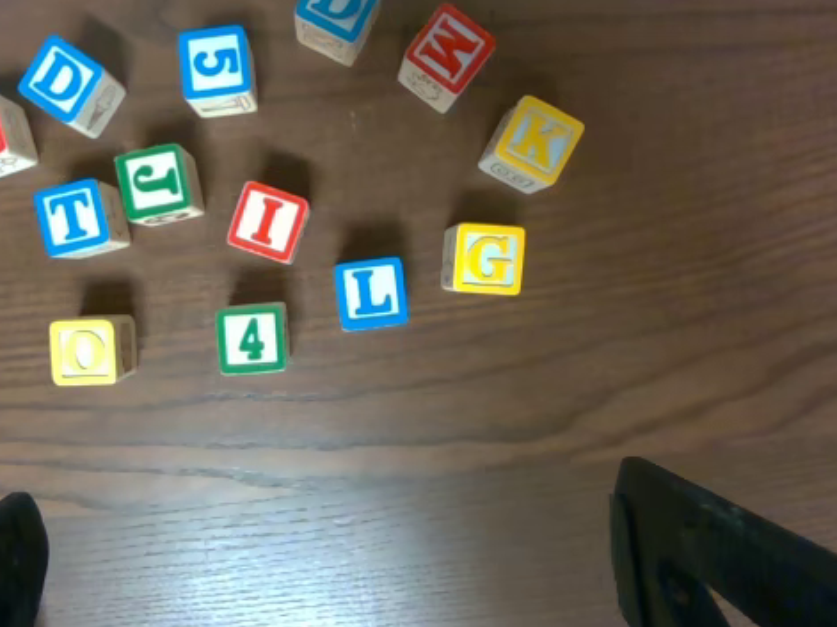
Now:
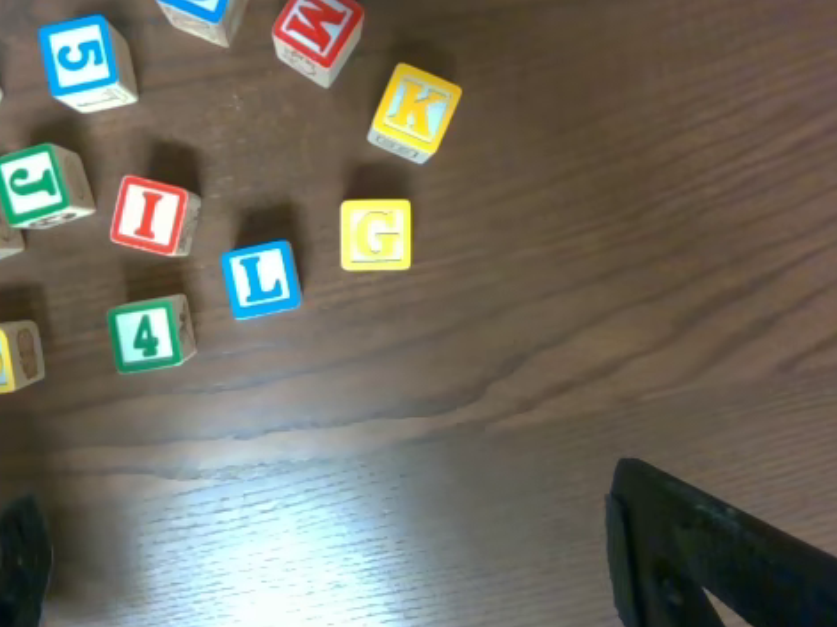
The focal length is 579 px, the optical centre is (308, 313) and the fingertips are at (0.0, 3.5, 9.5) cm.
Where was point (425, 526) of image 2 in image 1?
[500, 553]
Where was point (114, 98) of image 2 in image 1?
[238, 106]
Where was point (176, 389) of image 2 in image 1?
[267, 396]
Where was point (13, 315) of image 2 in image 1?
[112, 308]
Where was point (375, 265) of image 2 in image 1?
[485, 288]
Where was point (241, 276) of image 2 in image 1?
[353, 288]
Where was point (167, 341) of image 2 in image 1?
[273, 347]
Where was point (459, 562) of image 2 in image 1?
[530, 593]
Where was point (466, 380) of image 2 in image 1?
[555, 410]
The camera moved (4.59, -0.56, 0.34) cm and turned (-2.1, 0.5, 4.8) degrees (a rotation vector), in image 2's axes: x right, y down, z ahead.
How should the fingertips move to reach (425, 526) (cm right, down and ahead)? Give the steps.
In image 1: (500, 553)
Lens distortion: small
Corrected for the turn = (500, 553) rotated by (2.1, -0.5, -4.8) degrees = (510, 512)
Parallax in x = 510 - 425 = 85 px
Pixels from centre = 510 - 308 = 202 px
Depth = (focal length * move right - pixels from centre * move ahead) / parallax = (579 * 4.59 - 202 * 0.34) / 85 = (2657.61 - 68.68) / 85 = 2588.93 / 85 = 30.5 cm
Right of the camera = (x - centre x) * depth / focal length = (425 - 308) * 30.5 / 579 = 6.2 cm
Down from the camera = (y - centre y) * depth / focal length = (526 - 313) * 30.5 / 579 = 11.2 cm
From the fingertips = (right, down, depth) - fingertips = (6.2, 11.2, 30.5) - (0.0, 3.5, 9.5) = (6.2, 7.7, 21.0) cm
Between the fingers? no
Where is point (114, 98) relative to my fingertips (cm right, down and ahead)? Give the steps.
In image 1: (238, 106)
Lens distortion: small
Corrected for the turn = (238, 106) rotated by (2.1, -0.5, -4.8) degrees = (214, 88)
Parallax in x = 214 - 114 = 100 px
Pixels from centre = 214 - 308 = -94 px
Depth = (focal length * move right - pixels from centre * move ahead) / parallax = (579 * 4.59 - (-94) * 0.34) / 100 = (2657.61 - (-31.96)) / 100 = 2689.57 / 100 = 26.9 cm
Right of the camera = (x - centre x) * depth / focal length = (114 - 308) * 26.9 / 579 = -9.0 cm
Down from the camera = (y - centre y) * depth / focal length = (98 - 313) * 26.9 / 579 = -10.0 cm
From the fingertips = (right, down, depth) - fingertips = (-9.0, -10.0, 26.9) - (0.0, 3.5, 9.5) = (-9.0, -13.5, 17.4) cm
Between the fingers? no
